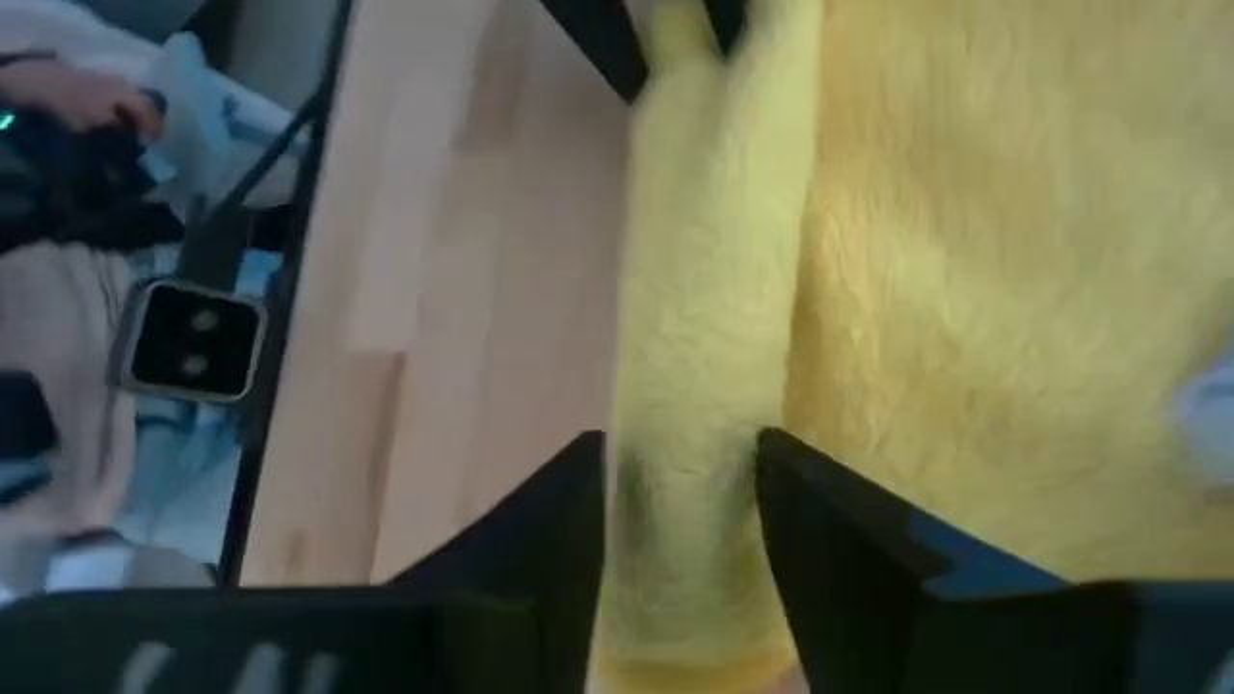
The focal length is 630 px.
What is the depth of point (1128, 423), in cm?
9.8
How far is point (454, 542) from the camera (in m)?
0.067
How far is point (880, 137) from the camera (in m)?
0.124
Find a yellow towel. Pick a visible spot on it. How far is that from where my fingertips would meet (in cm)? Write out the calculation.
Where the fingertips would meet: at (679, 456), depth ≈ 10.9 cm
Yellow towel: at (697, 637), depth ≈ 10.1 cm
Ahead = object depth − fingertip depth = 10.1 − 10.9 = -0.8 cm
Right of the fingertips ≈ 0.2 cm
Down from the fingertips ≈ 2.8 cm
Distance = √(ahead² + right² + down²) = √((-0.8)² + 0.2² + 2.8²) = 2.9 cm
